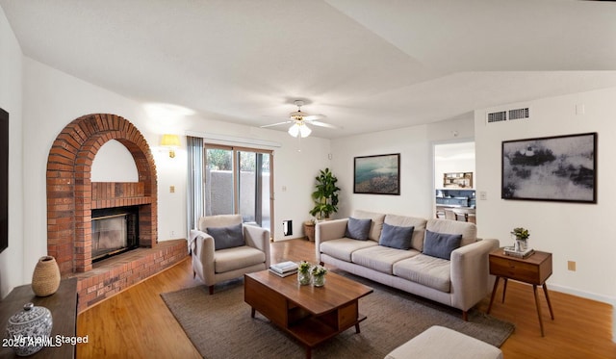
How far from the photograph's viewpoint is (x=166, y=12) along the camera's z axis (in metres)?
1.82

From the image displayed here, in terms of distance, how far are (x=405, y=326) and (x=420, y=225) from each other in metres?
1.55

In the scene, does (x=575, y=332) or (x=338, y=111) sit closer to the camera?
(x=575, y=332)

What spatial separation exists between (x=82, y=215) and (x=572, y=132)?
596 cm

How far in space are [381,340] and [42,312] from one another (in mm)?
2405

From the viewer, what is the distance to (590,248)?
3.33 m

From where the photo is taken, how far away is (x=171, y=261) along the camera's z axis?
438 cm

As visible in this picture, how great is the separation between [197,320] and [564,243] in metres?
4.46

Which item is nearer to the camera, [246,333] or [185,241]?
[246,333]

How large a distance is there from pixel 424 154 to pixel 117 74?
16.4 ft

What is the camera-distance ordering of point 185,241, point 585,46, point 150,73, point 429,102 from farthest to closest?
point 185,241
point 429,102
point 150,73
point 585,46

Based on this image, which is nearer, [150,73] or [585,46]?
[585,46]

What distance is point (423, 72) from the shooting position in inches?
110

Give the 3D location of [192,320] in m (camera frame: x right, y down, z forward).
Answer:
(-1.16, 1.41, 2.76)

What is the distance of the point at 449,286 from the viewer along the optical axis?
2.79 meters

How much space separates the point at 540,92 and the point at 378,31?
287cm

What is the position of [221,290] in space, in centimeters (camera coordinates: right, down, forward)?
(-110, 142, 353)

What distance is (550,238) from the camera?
3.61 m

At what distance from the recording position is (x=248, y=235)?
4.12 meters

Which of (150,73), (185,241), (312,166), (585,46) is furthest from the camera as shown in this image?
(312,166)

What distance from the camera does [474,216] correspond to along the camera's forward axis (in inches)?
277

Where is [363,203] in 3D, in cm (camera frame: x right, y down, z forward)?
(131, 57, 652)

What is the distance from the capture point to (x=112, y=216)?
388 cm
